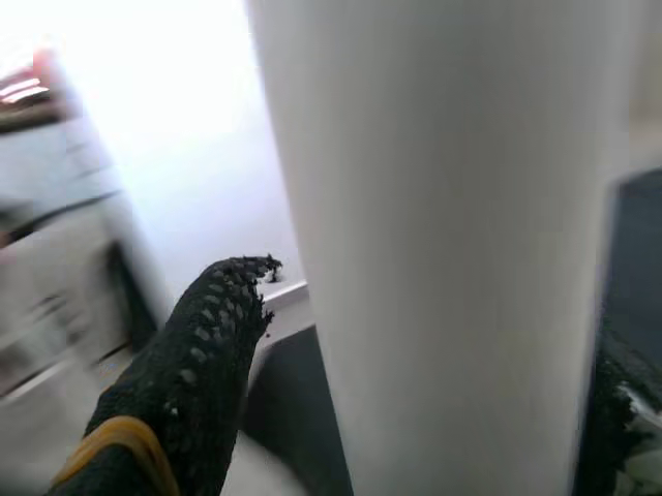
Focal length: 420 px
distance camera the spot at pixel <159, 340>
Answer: 6.5 centimeters
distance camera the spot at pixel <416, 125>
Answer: 3.4 centimeters
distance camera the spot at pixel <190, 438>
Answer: 5.8 centimeters
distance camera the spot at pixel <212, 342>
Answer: 6.6 centimeters
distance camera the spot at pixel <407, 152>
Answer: 3.5 centimeters
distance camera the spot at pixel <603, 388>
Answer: 5.6 centimeters
